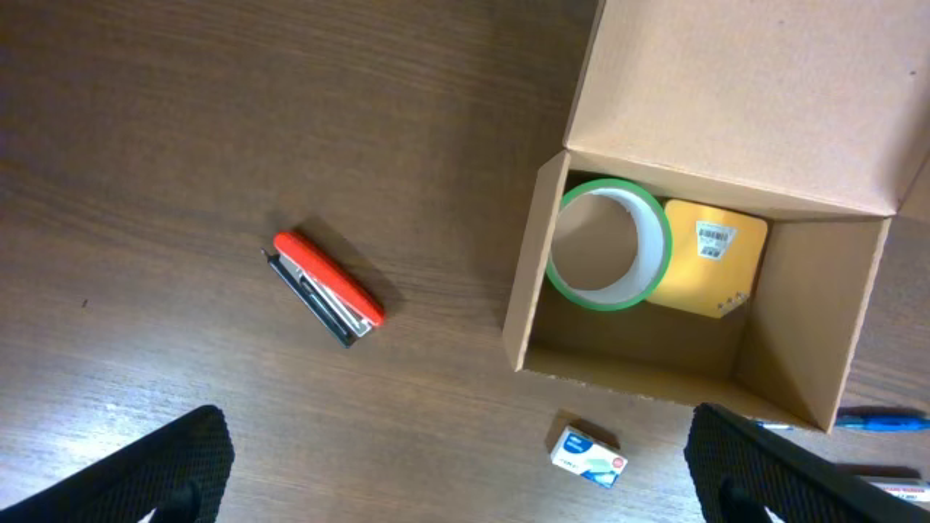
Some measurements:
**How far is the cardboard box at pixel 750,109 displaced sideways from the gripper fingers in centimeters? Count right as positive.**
+15.5

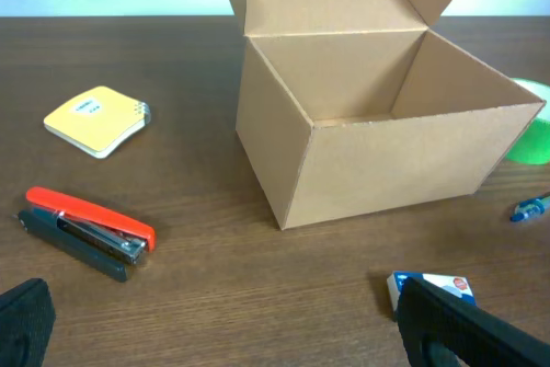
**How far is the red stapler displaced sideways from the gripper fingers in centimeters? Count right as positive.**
-8.5

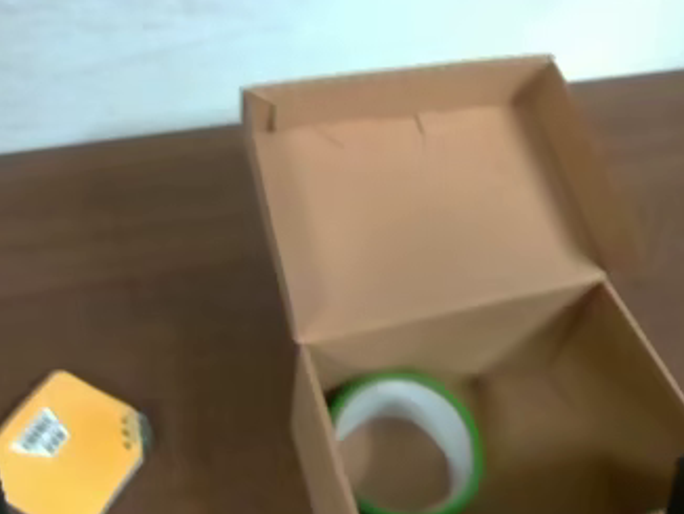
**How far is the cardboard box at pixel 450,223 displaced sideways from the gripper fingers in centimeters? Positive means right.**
+6.3

